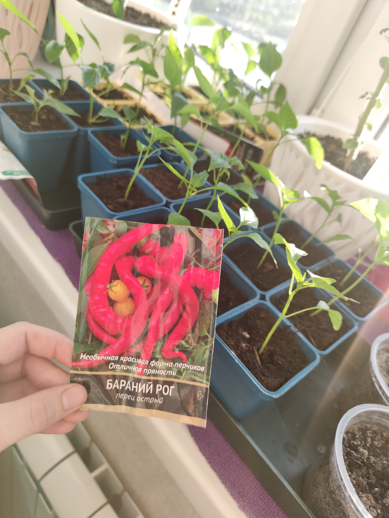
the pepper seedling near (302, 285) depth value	0.32 metres.
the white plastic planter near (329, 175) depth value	0.48 metres.
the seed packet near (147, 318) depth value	0.29 metres.
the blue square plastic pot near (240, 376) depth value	0.33 metres.
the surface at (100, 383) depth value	0.28 metres.
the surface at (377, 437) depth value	0.34 metres.
